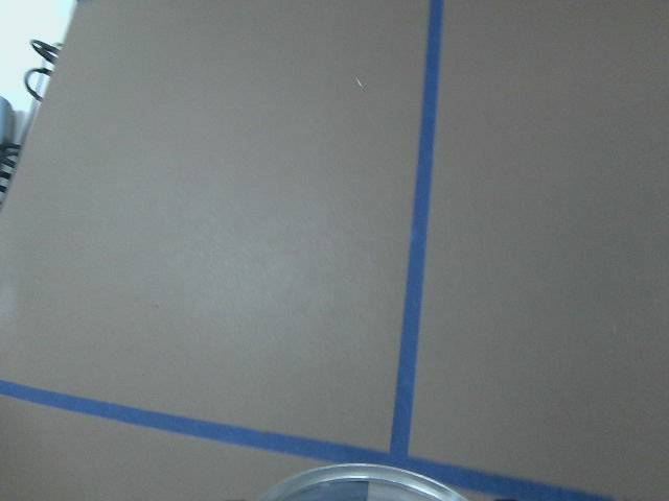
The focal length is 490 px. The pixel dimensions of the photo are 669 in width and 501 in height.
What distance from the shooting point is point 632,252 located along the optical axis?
0.824 ft

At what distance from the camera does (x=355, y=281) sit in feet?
0.987

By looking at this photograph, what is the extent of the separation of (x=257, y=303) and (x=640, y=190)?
0.233 meters

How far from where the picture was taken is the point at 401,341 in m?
0.278

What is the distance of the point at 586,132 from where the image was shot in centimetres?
28.1

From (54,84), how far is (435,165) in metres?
0.415

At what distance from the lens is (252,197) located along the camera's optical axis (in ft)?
1.155

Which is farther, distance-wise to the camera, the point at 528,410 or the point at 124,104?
the point at 124,104

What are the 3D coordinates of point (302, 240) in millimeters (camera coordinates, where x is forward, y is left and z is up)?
(325, 21, 8)

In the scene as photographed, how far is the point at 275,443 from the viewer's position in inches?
11.15

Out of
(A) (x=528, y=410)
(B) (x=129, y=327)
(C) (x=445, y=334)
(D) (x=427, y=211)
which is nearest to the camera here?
(A) (x=528, y=410)

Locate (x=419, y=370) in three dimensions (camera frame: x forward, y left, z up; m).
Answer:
(0.269, -0.047, -0.065)

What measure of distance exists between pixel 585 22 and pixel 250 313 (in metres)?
0.284

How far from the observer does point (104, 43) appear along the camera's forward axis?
488 mm

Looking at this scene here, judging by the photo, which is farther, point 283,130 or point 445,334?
point 283,130

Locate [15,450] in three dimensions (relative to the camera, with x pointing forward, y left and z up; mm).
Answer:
(348, 231, -143)

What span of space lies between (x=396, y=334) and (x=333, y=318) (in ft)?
0.133

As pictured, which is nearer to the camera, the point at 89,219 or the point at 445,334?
the point at 445,334

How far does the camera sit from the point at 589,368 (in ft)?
0.789

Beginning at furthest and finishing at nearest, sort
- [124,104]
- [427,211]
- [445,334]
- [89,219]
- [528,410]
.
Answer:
[124,104]
[89,219]
[427,211]
[445,334]
[528,410]

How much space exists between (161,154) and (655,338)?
0.365 m

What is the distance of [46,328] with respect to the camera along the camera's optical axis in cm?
37.9

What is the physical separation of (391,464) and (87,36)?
50.8 cm
